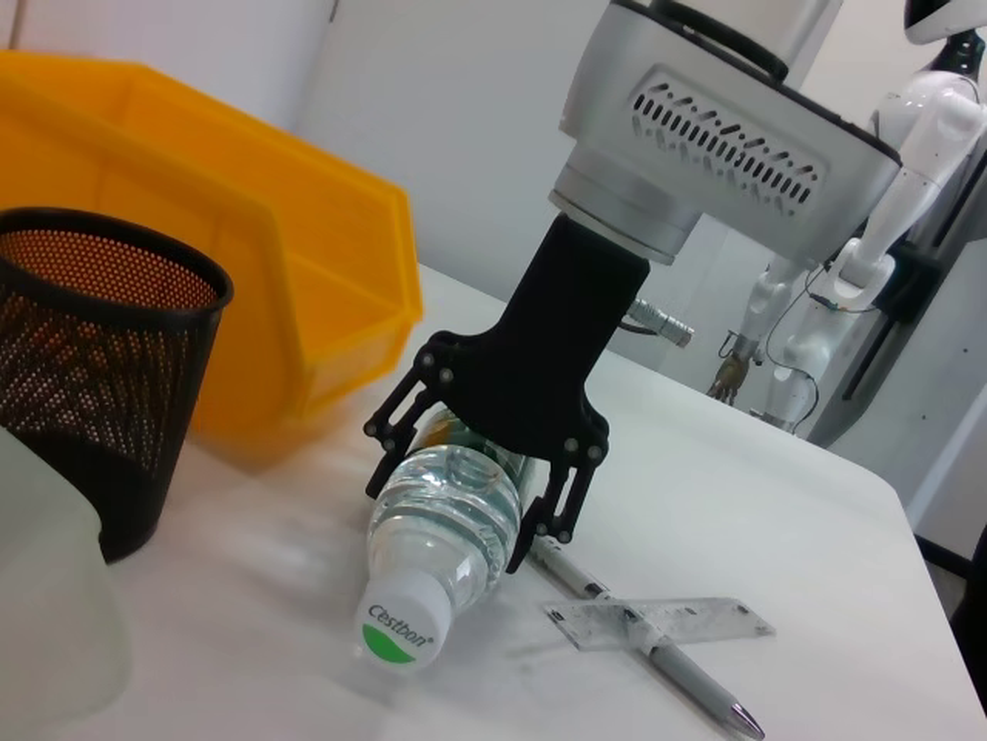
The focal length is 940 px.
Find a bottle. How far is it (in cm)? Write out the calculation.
Location: (448, 517)
Endpoints: (372, 516), (491, 587)
Apparent size = sqrt((491 - 372)^2 + (587 - 516)^2) = 139 px
True size ≈ 5.5 cm
Distance = focal length * true size / apparent size = 940 * 5.5 / 139 = 37.2 cm
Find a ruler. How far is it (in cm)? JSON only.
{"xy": [663, 624], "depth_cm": 44.7}
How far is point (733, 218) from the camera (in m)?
0.32
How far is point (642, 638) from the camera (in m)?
0.42
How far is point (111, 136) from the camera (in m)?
0.41
